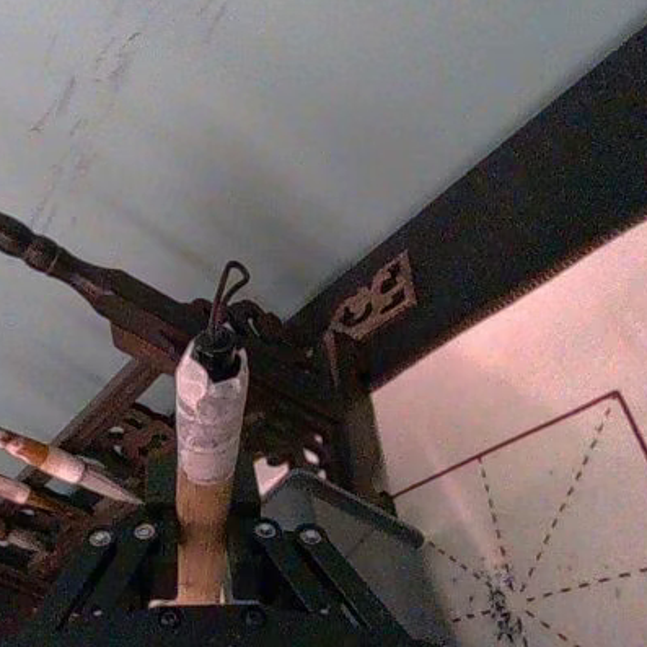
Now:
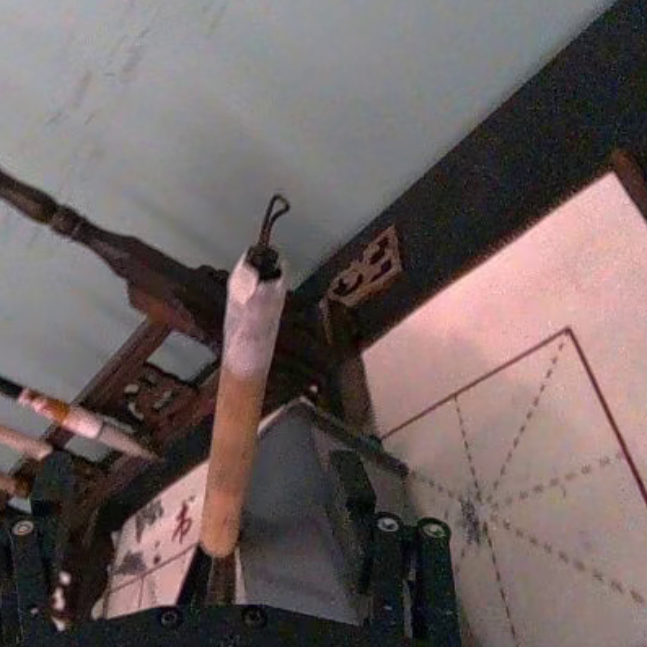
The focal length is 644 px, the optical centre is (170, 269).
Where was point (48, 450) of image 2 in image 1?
[25, 492]
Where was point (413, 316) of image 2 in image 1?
[429, 358]
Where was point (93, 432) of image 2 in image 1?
[74, 477]
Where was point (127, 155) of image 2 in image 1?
[116, 168]
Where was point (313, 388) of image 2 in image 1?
[318, 439]
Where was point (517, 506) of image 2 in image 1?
[558, 601]
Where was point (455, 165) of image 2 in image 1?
[476, 186]
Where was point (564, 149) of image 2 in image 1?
[606, 177]
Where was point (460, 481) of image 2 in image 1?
[487, 561]
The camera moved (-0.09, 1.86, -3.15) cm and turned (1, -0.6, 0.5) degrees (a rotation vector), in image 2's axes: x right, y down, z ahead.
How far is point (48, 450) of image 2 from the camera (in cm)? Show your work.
In image 1: (25, 492)
Lens distortion: small
With the camera's turn undone = (25, 492) rotated by (-1, 0.6, -0.5) degrees = (33, 505)
Shift in y = 505 - 450 = 55 px
Pixels from centre = 505 - 269 = 236 px
Depth = (focal length * move down - pixels from centre * move ahead) / shift = (644 * 1.86 - 236 * (-3.15)) / 55 = (1197.84 - (-743.4)) / 55 = 1941.24 / 55 = 35.3 cm
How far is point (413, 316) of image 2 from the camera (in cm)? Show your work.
In image 1: (429, 358)
Lens distortion: small
With the camera's turn undone = (429, 358) rotated by (-1, 0.6, -0.5) degrees = (438, 368)
Shift in y = 368 - 316 = 52 px
Pixels from centre = 368 - 269 = 99 px
Depth = (focal length * move down - pixels from centre * move ahead) / shift = (644 * 1.86 - 99 * (-3.15)) / 52 = (1197.84 - (-311.85)) / 52 = 1509.69 / 52 = 29.0 cm
